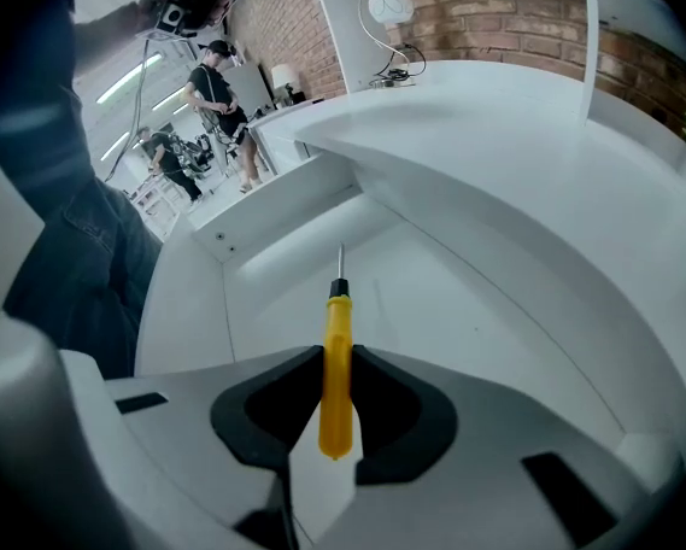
Less than 100 mm between the lens and the side wall at [186, 303]? Return a boolean.
Answer:
False
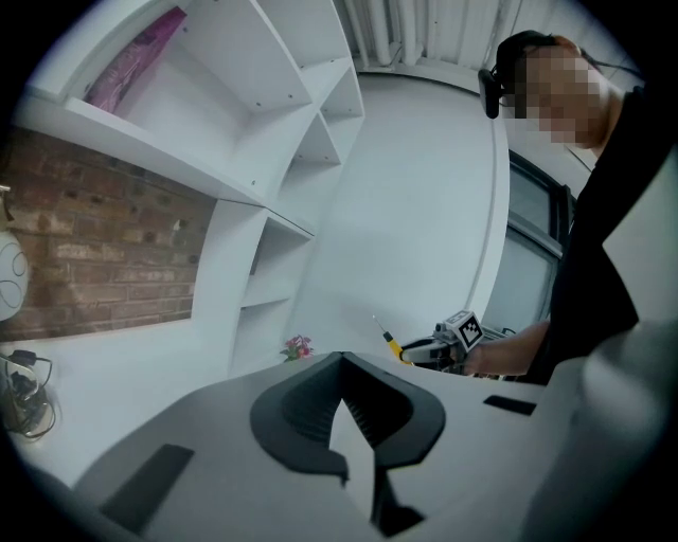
Less than 670 mm between the lens and point [246, 373]? Return a boolean.
Answer:
True
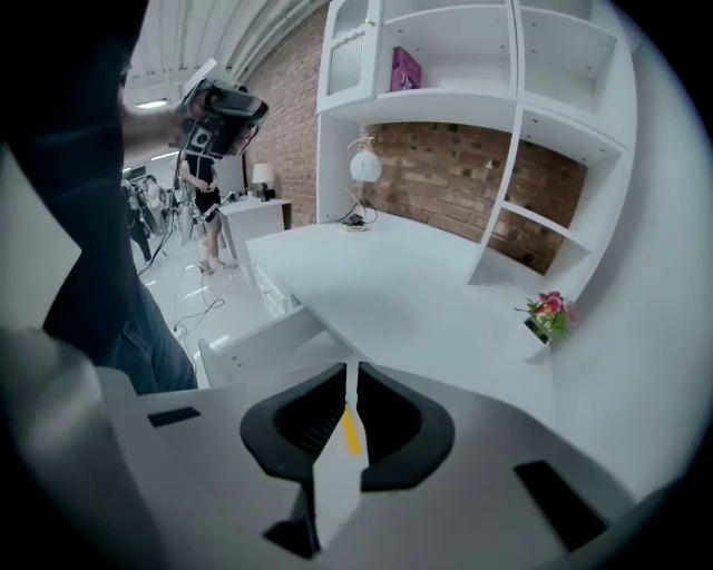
Less than 600 mm between the lens and the screwdriver at [351, 429]? Return a boolean.
Answer:
True
